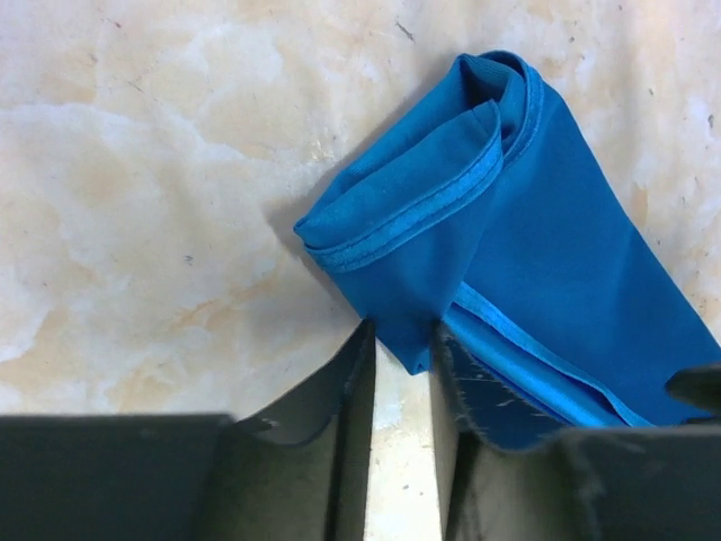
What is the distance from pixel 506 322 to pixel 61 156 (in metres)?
0.139

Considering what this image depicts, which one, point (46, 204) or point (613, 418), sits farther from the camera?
point (613, 418)

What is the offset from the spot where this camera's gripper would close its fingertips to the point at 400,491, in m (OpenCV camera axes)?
(0.002, 0.062, 0.029)

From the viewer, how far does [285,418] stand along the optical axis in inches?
3.17

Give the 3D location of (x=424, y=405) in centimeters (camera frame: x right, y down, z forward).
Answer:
(2.3, 4.8, 17.3)

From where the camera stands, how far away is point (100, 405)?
5.17 inches

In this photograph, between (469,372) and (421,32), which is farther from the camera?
(421,32)

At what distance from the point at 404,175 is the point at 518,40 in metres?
0.067

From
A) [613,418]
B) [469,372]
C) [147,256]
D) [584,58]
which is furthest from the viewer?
[613,418]

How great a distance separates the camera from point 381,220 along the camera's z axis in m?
0.131

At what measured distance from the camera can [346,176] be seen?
0.140m

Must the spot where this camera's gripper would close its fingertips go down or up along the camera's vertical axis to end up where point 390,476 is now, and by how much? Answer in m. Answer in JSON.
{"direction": "down", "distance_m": 0.055}

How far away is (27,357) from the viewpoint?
12.3 cm

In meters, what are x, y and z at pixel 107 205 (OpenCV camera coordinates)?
(-0.060, -0.016, 0.122)

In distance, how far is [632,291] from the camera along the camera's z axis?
0.648 ft

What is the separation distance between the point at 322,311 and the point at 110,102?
0.252ft

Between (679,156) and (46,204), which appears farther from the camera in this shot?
(679,156)

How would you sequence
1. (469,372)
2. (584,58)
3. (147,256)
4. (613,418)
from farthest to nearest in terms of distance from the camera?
(613,418)
(584,58)
(147,256)
(469,372)

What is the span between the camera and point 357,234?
0.435ft

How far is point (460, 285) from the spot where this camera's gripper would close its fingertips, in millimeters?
27

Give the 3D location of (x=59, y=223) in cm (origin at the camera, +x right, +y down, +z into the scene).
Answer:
(-7.0, -1.1, 11.9)

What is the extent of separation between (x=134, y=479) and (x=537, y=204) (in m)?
0.157

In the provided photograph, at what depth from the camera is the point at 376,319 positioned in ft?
0.484

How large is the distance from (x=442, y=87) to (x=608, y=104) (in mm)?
78

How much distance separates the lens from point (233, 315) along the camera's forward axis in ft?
0.459

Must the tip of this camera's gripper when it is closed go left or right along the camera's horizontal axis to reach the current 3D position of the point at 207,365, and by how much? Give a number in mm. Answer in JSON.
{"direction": "left", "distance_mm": 56}

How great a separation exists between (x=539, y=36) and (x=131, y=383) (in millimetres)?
165
